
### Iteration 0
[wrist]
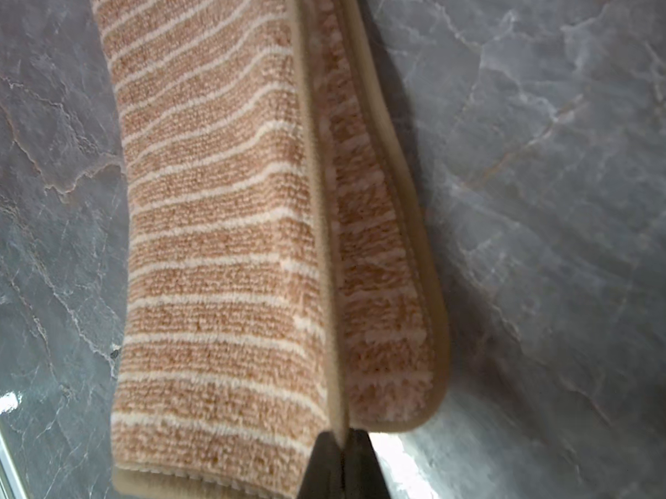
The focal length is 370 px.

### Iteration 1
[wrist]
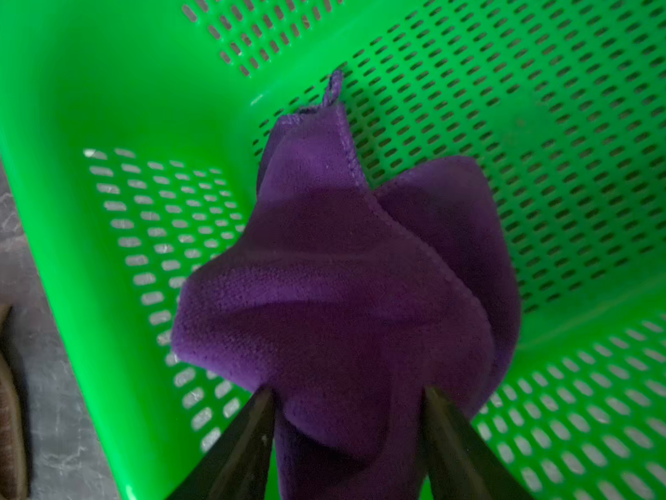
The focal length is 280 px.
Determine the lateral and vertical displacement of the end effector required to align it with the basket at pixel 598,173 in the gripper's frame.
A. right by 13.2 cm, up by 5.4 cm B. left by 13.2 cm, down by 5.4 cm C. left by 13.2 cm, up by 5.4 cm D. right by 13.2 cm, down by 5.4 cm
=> A.
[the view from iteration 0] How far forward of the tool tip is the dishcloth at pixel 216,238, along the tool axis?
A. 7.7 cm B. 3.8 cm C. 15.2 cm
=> A.
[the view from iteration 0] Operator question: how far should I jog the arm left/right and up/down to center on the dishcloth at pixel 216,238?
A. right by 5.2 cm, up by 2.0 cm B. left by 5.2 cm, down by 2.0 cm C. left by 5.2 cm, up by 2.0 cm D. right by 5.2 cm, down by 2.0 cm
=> C.
